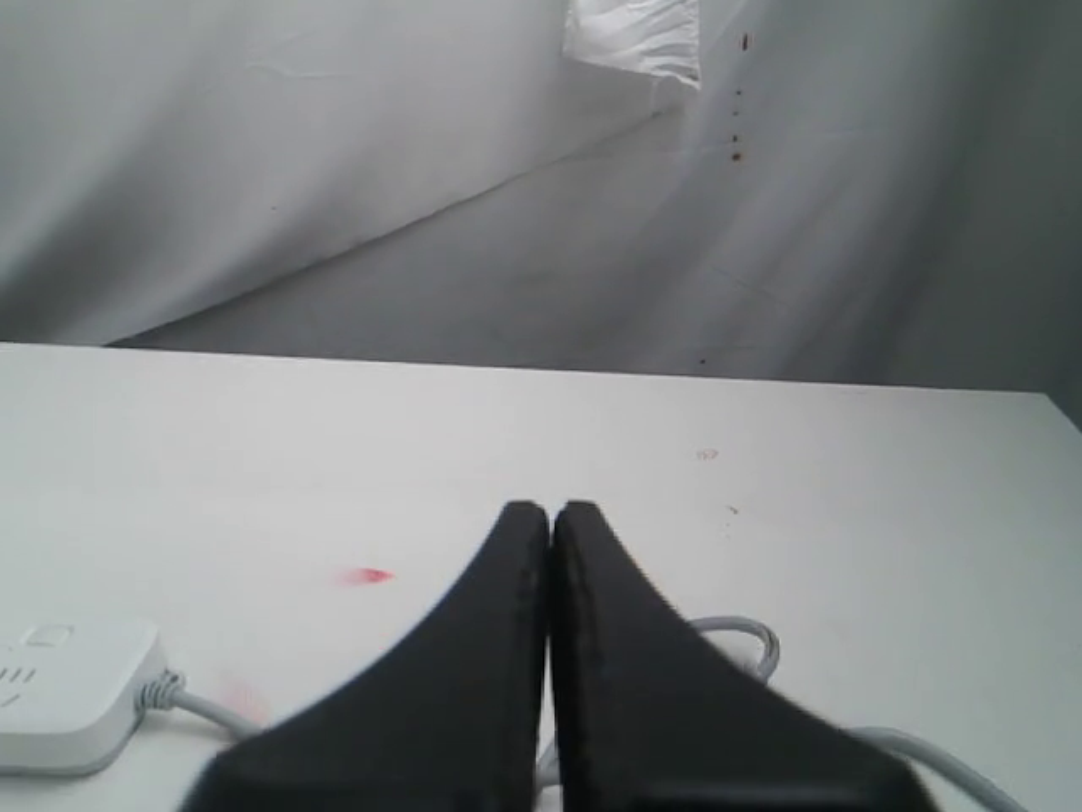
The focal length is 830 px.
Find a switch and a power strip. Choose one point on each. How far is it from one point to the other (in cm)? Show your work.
Switch: pixel (54, 635), depth ~ 38.2 cm
Power strip: pixel (73, 677), depth ~ 36.0 cm
Difference across the image ~ 2.4 cm
Depth difference = 38.2 - 36.0 = 2.2 cm
Straight-line distance = sqrt(difference across the image**2 + depth difference**2) = sqrt(2.4**2 + 2.2**2) = 3.3 cm
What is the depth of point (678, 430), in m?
0.61
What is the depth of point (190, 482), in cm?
55.0
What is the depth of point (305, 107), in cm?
84.6
